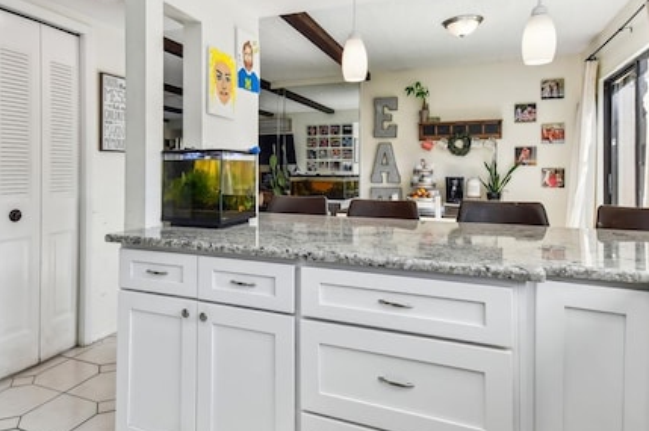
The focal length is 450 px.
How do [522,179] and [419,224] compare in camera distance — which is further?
[522,179]

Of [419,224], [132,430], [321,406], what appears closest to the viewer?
[321,406]

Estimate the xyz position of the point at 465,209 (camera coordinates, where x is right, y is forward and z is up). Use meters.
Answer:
(0.71, 2.36, 0.04)

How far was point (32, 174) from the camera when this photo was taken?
2413mm

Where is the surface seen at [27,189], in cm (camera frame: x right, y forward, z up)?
(-169, 240, 15)

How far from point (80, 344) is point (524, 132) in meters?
4.50

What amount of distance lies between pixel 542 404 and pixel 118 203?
2.71 meters

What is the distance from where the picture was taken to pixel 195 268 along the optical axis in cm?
152

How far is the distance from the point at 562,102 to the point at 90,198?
4.50 metres

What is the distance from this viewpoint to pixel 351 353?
1.36 metres

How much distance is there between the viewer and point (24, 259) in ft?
8.00

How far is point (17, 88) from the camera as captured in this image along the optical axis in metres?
2.28

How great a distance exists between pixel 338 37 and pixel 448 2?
3.47ft

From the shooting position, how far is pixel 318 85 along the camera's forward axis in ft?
17.1

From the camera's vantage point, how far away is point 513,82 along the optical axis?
4.81 metres

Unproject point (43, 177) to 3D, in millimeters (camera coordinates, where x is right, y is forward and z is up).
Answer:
(-1659, 2479, 223)

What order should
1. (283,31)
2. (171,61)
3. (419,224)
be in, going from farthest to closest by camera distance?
1. (171,61)
2. (283,31)
3. (419,224)

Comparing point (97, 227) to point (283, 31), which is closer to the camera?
point (97, 227)

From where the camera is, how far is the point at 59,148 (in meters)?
2.57

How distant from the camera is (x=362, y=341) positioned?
1.33 meters

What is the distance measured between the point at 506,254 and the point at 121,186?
256 centimetres

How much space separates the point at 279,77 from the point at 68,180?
3157 millimetres

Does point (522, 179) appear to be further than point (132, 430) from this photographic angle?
Yes
